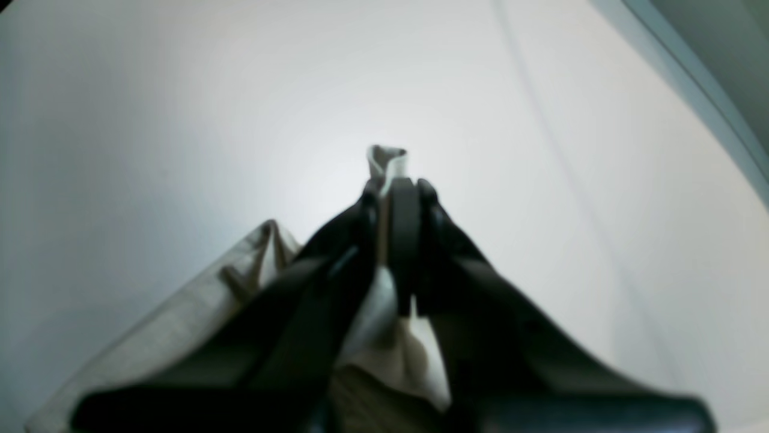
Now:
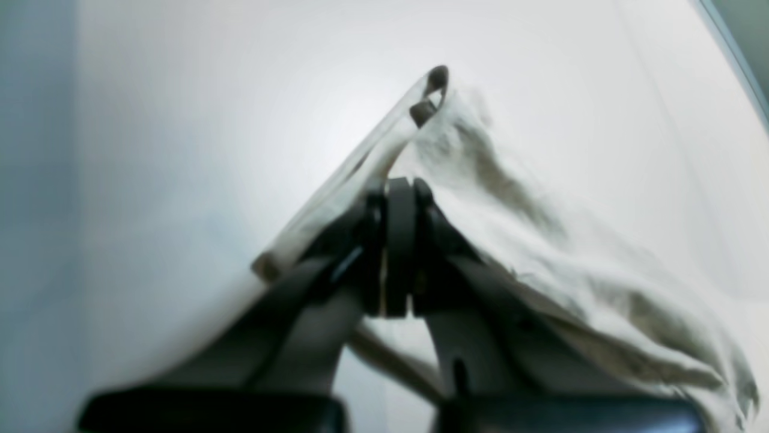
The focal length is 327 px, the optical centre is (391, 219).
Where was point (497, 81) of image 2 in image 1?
hidden
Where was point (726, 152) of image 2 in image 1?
[698, 259]
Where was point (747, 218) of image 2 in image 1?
[722, 341]
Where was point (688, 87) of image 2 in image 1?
[646, 187]
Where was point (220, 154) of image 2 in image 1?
out of view
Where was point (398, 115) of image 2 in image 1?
[210, 273]
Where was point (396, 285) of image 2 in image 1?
moved
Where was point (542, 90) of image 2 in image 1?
hidden
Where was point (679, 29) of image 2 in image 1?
[642, 120]
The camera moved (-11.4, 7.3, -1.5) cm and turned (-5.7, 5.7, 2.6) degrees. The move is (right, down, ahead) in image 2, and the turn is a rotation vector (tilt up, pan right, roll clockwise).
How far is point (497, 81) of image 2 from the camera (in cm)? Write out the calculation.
Match in image 1: hidden, so can't triangulate
Depth by eye ≈ 22.3 cm
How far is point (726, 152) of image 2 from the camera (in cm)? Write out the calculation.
Match in image 1: (698, 259)
Lens distortion: too large to triangulate
Depth by eye ≈ 38.1 cm
